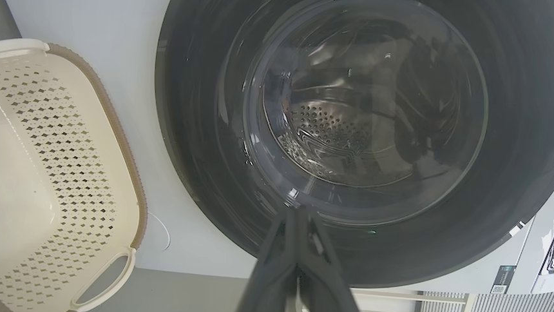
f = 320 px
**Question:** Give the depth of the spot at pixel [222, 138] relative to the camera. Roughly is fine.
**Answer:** Roughly 0.39m from the viewpoint.

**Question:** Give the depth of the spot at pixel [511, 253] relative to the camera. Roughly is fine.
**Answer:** Roughly 0.40m from the viewpoint.

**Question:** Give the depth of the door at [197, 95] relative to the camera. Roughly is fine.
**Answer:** Roughly 0.36m from the viewpoint.

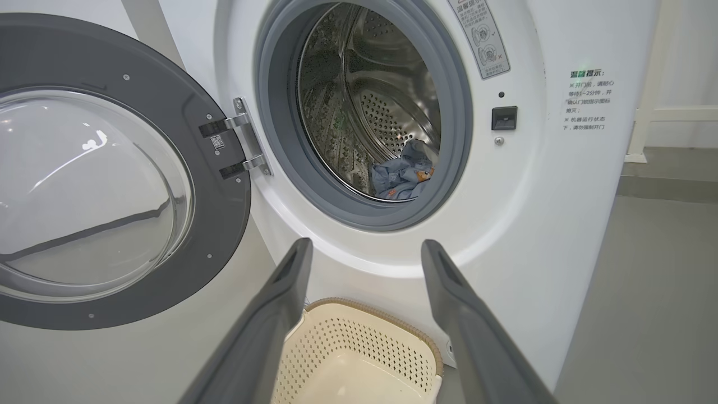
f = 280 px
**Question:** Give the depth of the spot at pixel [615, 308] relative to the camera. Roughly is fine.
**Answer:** Roughly 0.50m from the viewpoint.

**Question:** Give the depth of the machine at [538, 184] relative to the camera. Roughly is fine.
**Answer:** Roughly 0.24m from the viewpoint.

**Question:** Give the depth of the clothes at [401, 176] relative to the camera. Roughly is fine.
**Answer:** Roughly 0.55m from the viewpoint.

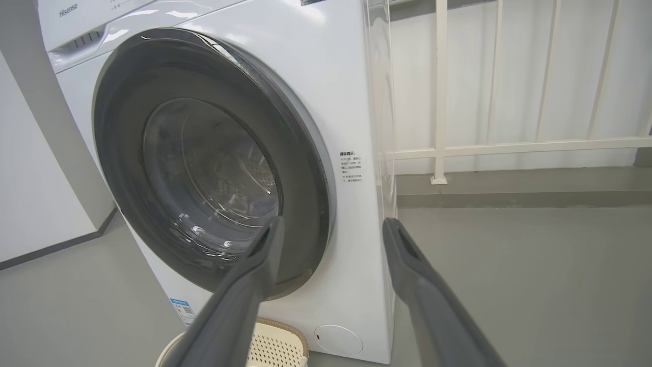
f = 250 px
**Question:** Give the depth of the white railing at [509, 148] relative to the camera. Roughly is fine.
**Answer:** Roughly 0.94m from the viewpoint.

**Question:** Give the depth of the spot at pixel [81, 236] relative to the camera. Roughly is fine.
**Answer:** Roughly 1.22m from the viewpoint.

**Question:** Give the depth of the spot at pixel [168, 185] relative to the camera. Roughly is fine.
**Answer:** Roughly 0.49m from the viewpoint.

